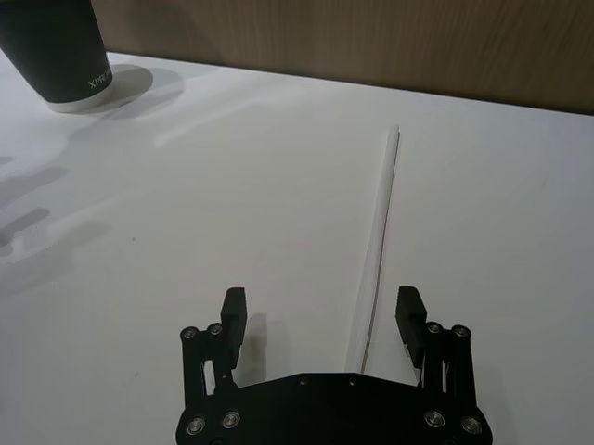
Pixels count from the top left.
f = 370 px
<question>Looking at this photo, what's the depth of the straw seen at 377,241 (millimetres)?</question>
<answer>226 mm</answer>
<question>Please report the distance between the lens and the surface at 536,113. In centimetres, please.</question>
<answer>31.0 cm</answer>
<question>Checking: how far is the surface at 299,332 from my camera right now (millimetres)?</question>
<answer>187 mm</answer>
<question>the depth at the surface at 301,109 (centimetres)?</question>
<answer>32.0 cm</answer>
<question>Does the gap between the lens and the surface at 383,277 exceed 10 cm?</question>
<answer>yes</answer>
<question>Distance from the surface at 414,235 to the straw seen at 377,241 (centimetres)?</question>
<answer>2.5 cm</answer>
